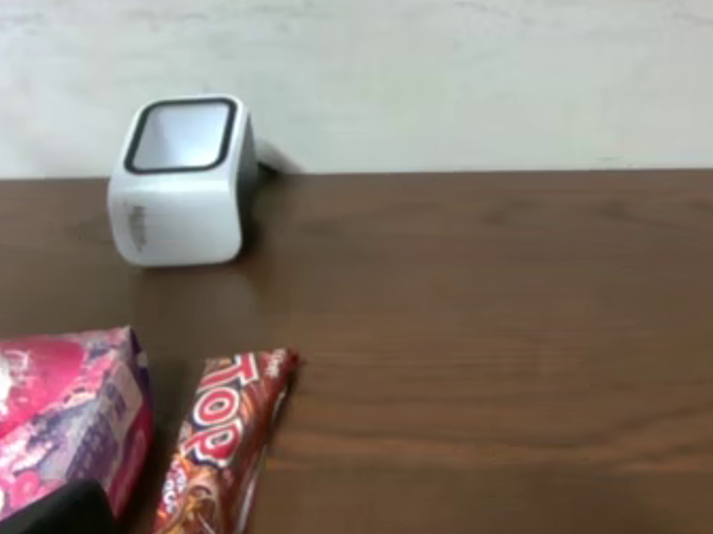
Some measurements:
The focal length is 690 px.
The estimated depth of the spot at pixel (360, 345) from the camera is 0.401 m.
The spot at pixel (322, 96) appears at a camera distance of 0.585 m.
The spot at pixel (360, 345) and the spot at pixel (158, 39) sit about 0.338 m from each other.
